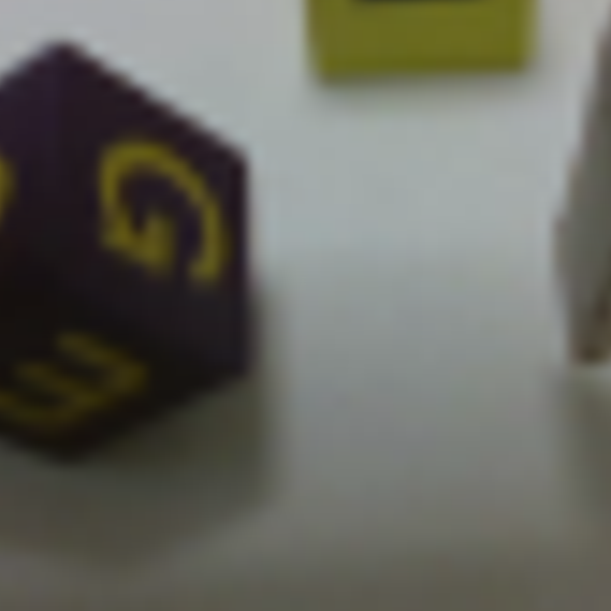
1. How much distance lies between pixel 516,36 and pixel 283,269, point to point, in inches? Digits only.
2.0
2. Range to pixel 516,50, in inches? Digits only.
9.3
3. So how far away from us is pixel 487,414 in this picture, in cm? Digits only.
20.6
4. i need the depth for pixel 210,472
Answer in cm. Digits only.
20.4
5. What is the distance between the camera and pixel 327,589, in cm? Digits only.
19.4
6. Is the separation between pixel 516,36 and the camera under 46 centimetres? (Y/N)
Y
